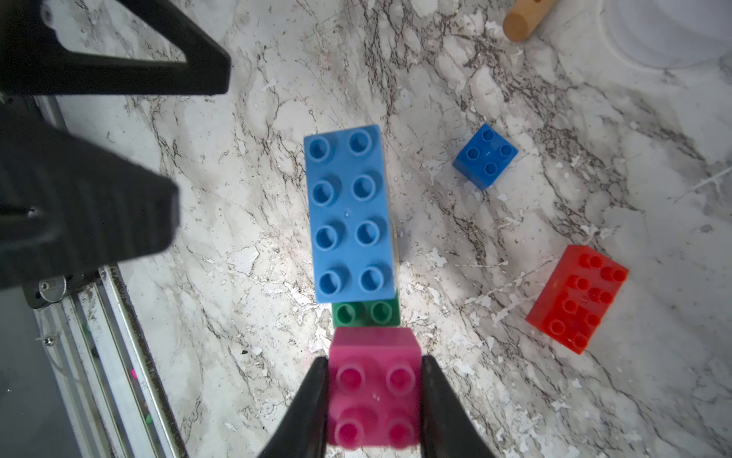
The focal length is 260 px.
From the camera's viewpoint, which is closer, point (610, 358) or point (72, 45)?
point (610, 358)

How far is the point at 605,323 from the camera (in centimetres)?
19.0

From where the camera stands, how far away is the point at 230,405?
22.7cm

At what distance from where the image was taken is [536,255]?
19.8 centimetres

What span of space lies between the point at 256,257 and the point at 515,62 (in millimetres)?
264

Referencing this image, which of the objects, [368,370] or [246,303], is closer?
[368,370]

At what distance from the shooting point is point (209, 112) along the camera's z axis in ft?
0.791

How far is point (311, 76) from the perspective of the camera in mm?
228

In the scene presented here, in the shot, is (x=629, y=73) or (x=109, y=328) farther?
(x=109, y=328)

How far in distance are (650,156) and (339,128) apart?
238 millimetres

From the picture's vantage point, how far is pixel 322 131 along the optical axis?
0.225 meters

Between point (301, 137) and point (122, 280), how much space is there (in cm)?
22.1

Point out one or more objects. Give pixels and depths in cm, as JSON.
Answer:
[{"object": "red brick", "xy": [576, 299], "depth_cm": 17.6}, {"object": "light-blue brick", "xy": [351, 214], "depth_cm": 9.8}, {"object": "dark-blue brick", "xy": [485, 157], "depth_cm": 18.8}, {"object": "pink brick", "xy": [374, 390], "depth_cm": 8.1}]

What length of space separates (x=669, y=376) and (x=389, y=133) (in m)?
0.265

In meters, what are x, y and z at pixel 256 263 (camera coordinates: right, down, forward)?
(-0.099, 0.030, 0.229)

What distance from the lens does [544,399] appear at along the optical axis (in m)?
0.194

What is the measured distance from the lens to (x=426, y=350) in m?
0.206

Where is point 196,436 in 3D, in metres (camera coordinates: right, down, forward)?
(-0.154, 0.175, 0.231)
